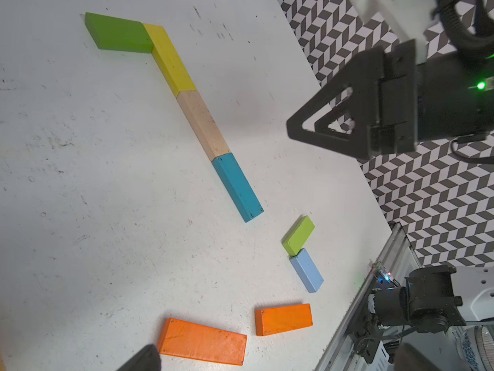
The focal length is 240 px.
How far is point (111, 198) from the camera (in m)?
0.232
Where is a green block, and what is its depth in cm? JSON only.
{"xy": [116, 33], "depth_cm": 27.5}
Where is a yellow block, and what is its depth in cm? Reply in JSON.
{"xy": [165, 55], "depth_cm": 31.4}
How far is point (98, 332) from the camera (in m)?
0.197
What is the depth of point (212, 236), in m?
0.293
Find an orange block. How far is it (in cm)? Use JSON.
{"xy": [189, 340], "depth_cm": 22.9}
